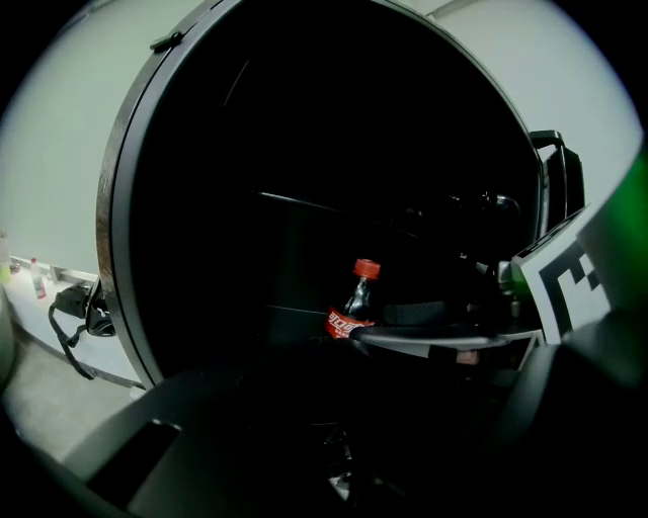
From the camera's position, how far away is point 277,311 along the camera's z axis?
0.362m

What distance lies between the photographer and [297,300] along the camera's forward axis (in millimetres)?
364

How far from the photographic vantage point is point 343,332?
0.177 metres

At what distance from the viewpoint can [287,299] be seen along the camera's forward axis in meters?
0.359
